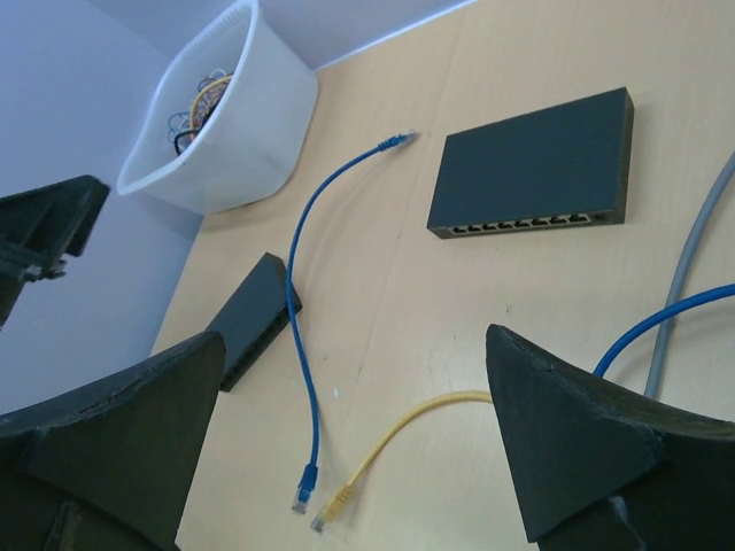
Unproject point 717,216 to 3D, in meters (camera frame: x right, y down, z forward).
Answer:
(0.215, -0.039, 0.277)

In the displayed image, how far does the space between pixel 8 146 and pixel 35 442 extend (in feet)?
2.71

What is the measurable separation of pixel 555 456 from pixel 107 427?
88mm

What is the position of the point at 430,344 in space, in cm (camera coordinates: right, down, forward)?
(5.2, 5.7, 39.0)

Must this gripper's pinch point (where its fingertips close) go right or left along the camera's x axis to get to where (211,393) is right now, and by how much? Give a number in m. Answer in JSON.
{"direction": "left", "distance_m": 0.043}

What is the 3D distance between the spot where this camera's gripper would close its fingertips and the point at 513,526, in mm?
226

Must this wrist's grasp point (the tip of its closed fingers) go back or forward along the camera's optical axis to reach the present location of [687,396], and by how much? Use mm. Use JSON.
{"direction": "forward", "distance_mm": 107}

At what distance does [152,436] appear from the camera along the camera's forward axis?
100 millimetres

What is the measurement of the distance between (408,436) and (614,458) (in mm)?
317

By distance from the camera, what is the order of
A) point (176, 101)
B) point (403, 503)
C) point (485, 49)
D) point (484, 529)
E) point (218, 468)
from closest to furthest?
point (484, 529)
point (403, 503)
point (485, 49)
point (218, 468)
point (176, 101)

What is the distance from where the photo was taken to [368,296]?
46.4cm

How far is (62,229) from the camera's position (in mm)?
374

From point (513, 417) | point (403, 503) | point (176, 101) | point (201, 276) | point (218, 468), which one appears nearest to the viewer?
point (513, 417)

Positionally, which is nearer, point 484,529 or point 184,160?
point 484,529

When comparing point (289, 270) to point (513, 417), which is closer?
point (513, 417)

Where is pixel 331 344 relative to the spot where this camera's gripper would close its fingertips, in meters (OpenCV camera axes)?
(-0.035, 0.050, 0.326)

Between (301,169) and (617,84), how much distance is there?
416 millimetres

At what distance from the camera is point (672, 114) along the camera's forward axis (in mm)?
319

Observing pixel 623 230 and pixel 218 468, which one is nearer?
pixel 623 230

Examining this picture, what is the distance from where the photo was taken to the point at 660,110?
1.069 feet

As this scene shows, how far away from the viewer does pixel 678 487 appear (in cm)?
5.6

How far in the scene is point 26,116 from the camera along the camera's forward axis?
695mm

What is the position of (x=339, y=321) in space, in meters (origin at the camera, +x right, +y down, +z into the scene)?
(-0.032, 0.045, 0.479)

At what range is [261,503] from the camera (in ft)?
1.51

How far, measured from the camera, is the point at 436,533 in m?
0.33

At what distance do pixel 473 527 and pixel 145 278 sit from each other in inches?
28.63

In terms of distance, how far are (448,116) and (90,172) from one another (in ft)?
2.03
